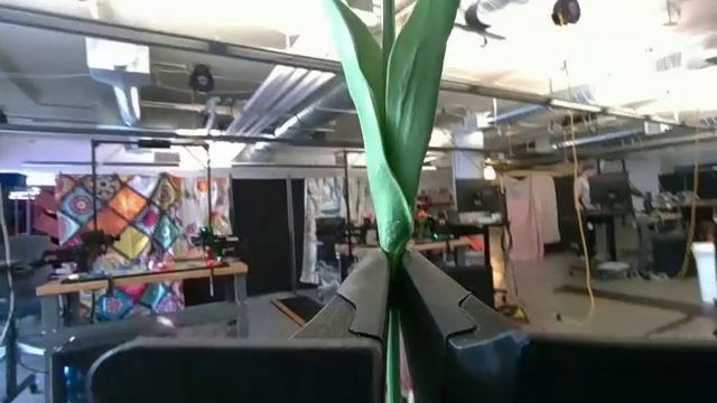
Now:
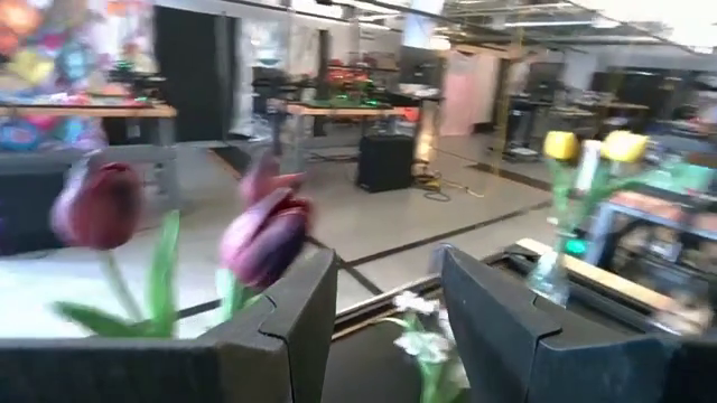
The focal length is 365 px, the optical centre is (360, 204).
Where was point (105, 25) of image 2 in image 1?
[192, 200]
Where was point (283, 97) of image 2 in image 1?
[347, 242]
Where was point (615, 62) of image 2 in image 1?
[680, 161]
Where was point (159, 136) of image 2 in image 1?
[234, 292]
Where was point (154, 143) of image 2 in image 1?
[228, 300]
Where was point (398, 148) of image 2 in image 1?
[470, 279]
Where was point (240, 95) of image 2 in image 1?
[308, 245]
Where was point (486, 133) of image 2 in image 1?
[559, 252]
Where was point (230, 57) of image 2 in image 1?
[297, 213]
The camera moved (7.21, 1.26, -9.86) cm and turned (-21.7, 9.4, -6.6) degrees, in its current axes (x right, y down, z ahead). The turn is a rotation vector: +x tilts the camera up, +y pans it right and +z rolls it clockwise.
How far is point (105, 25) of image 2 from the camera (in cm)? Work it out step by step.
Match in image 1: (192, 200)
Lens distortion: small
Without the rotation = (192, 200) rotated by (21.7, -9.4, 6.6) degrees = (101, 17)
Parallax in y = 17 − 25 = -8 px, too small to triangulate
Depth ≈ 306.9 cm
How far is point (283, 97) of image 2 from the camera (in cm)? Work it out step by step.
Match in image 1: (347, 242)
Lens distortion: small
Without the rotation = (347, 242) rotated by (21.7, -9.4, 6.6) degrees = (288, 95)
Parallax in x = 288 − 283 = 5 px, too small to triangulate
Depth ≈ 377.4 cm
